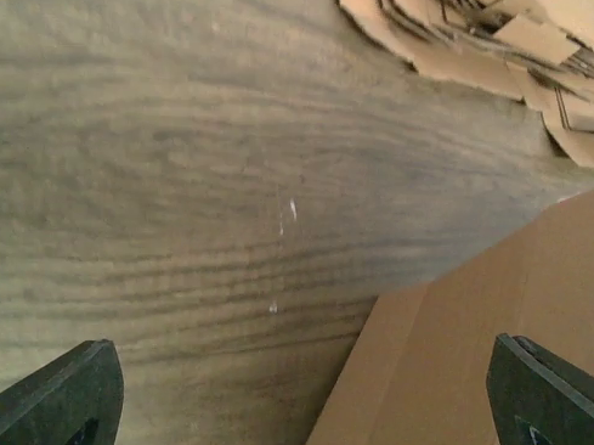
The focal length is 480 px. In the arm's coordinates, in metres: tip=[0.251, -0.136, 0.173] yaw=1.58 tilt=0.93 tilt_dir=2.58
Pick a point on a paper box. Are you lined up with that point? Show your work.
Paper box: pixel (520, 291)
Where the gripper would land if it went straight down: (102, 353)
Gap right in the image ~ 0.145 m
Gap up in the image ~ 0.026 m
Image right, in the arm's axes = (cos(yaw), sin(yaw)) = (cos(1.58), sin(1.58)) = (-0.009, 1.000)
Image up, in the arm's axes = (-sin(yaw), cos(yaw)) = (-1.000, -0.009)
Move = gap right * image right + gap up * image up = 0.145 * (-0.009, 1.000) + 0.026 * (-1.000, -0.009) = (-0.027, 0.145) m
Target = tip + move = (0.251, -0.136) + (-0.027, 0.145) = (0.224, 0.009) m
Length of the move = sqrt((-0.027)**2 + 0.145**2) = 0.147 m
Lined up (within 0.02 m)? 0.147 >= 0.02, so no
